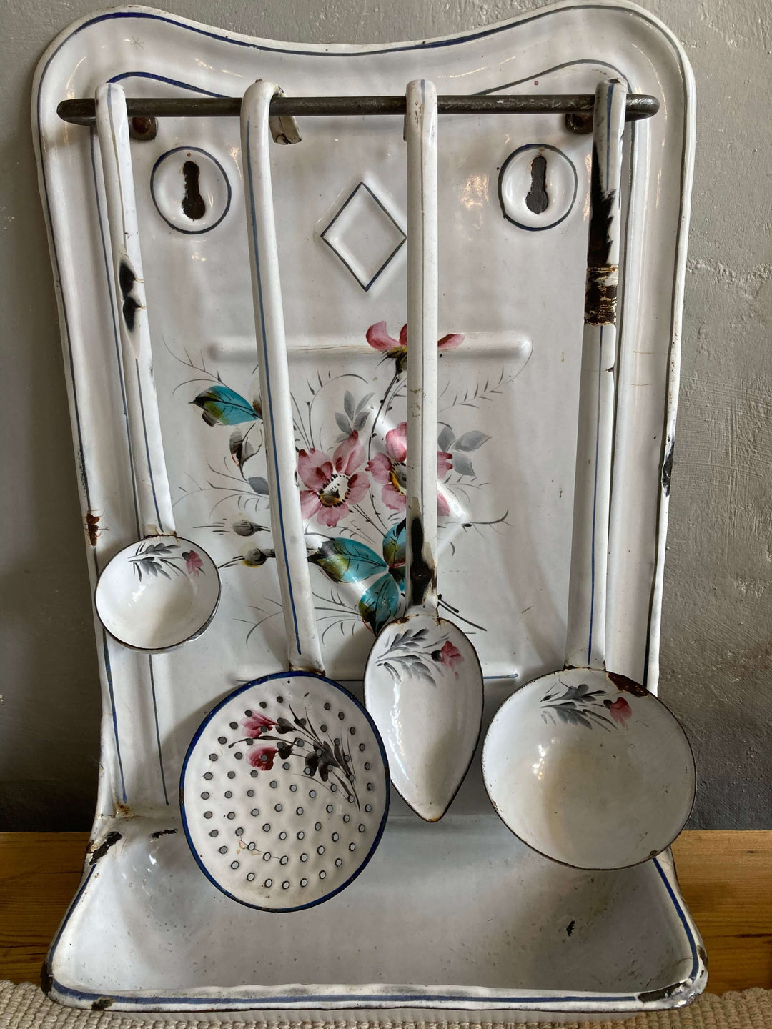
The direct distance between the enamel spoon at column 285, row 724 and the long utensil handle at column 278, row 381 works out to 19.9 cm.
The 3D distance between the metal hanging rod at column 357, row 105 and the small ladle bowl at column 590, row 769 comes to 36.5 cm.
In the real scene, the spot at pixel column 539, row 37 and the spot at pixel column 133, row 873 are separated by 50.1 cm, point to point.
